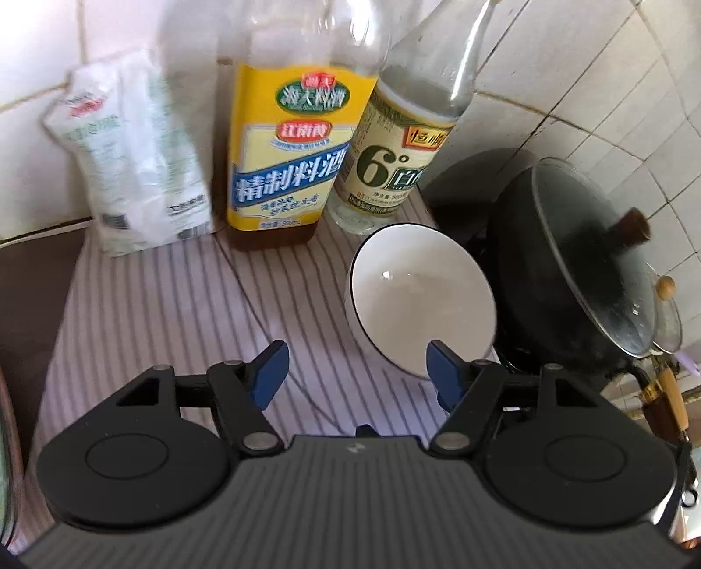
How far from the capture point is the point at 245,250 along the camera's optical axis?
252 millimetres

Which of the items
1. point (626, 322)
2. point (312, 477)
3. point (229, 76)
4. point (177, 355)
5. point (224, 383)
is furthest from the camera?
point (626, 322)

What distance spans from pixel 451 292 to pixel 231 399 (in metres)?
0.209

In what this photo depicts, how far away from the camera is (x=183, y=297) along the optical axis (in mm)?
221

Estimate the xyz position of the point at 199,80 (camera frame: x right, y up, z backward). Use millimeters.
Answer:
(-97, 121, -162)

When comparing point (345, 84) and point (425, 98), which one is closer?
point (345, 84)

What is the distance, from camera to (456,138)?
0.320 meters

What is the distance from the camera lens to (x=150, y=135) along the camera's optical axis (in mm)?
163

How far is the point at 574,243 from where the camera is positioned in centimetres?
24.5

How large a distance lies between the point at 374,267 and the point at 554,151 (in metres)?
0.380

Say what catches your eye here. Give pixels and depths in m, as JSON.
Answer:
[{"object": "yellow-labelled bottle", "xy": [285, 145], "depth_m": 0.168}, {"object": "white pouch", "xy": [136, 153], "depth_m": 0.162}, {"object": "vinegar bottle", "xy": [394, 153], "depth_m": 0.212}]

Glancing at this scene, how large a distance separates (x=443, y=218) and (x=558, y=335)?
22.5cm

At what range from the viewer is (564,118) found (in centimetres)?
33.7

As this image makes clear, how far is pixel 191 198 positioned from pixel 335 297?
135 mm

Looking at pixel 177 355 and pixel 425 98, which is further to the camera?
pixel 177 355

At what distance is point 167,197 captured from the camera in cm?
19.1

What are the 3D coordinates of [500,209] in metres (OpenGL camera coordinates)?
(0.154, 0.069, -0.317)

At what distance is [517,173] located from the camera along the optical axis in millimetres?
424
